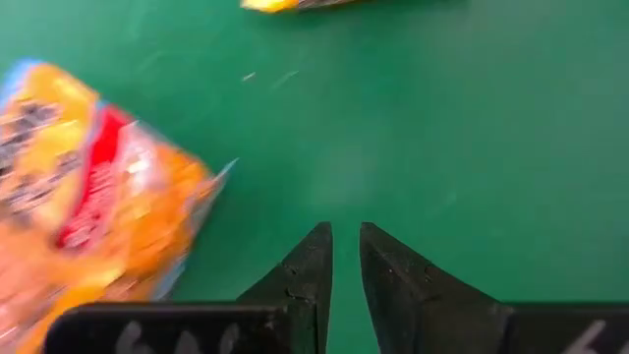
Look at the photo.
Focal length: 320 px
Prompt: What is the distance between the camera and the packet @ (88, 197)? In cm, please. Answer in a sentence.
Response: In this image, the depth of the packet @ (88, 197) is roughly 15 centimetres.

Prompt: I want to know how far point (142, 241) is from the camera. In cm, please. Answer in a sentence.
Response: Point (142, 241) has a depth from the camera of 15 centimetres.

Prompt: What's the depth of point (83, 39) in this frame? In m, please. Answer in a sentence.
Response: Point (83, 39) sits 0.18 metres from the camera.

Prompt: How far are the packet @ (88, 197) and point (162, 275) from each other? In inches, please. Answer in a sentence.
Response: Going straight from the packet @ (88, 197) to point (162, 275) covers 2 inches.

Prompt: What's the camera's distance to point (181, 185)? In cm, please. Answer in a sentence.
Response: Seen from the camera, point (181, 185) lies at a depth of 15 centimetres.

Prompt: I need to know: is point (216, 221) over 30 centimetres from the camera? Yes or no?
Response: No.

